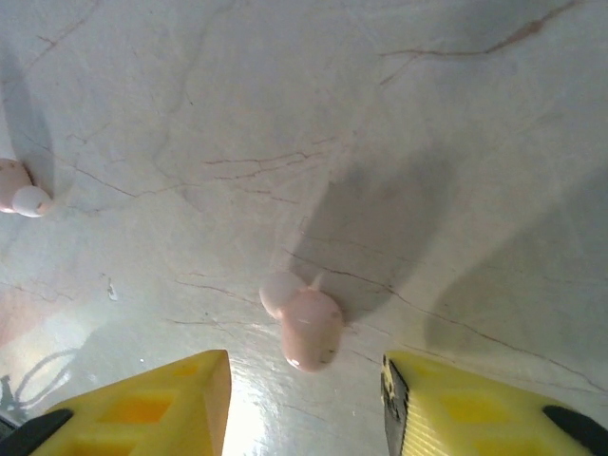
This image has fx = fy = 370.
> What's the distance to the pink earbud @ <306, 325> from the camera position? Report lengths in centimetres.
9.8 centimetres.
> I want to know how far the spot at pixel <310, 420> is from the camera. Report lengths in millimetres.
123 millimetres.
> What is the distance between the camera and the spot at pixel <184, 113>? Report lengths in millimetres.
98 millimetres.
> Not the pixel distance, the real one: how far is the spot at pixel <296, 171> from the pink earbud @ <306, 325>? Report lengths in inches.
1.6 inches.
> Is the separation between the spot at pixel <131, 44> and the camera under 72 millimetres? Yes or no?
No.
